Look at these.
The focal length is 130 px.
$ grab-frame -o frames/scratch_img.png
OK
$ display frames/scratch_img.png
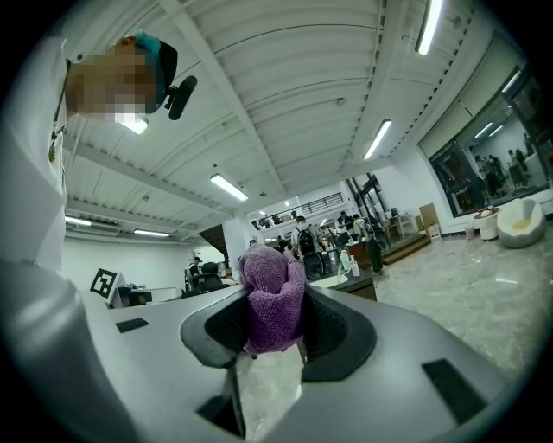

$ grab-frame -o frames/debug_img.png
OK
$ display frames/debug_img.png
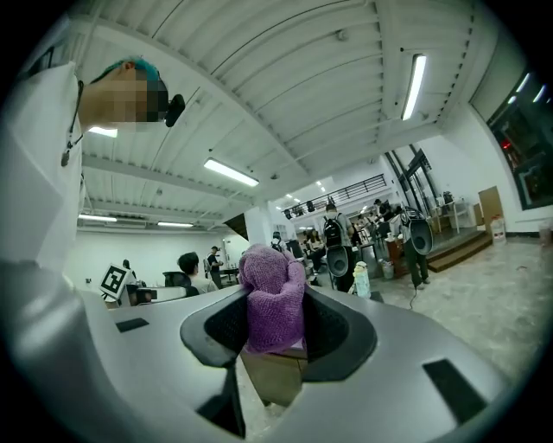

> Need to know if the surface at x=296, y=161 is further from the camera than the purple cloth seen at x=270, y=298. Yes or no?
yes
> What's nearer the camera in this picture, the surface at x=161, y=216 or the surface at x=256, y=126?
Looks like the surface at x=256, y=126.
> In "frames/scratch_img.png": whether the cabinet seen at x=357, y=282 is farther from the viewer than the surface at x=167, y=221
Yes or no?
no
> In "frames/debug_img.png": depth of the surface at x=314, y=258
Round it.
3.4 m from the camera.
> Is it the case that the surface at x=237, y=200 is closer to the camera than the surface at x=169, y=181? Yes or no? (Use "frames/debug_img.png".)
no
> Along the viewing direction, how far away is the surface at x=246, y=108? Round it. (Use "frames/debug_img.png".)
About 1.2 m.
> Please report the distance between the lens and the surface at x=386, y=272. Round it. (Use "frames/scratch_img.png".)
It's roughly 2.2 m from the lens.
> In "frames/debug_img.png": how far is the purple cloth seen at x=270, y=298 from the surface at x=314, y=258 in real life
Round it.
Close to 3.6 m.
